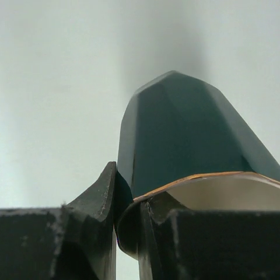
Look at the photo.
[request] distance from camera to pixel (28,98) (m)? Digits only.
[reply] 0.456
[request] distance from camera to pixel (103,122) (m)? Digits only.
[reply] 0.393
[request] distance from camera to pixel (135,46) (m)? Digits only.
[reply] 0.350
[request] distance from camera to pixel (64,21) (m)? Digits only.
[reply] 0.395
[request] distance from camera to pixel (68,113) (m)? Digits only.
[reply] 0.421
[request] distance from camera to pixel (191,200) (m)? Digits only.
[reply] 0.200
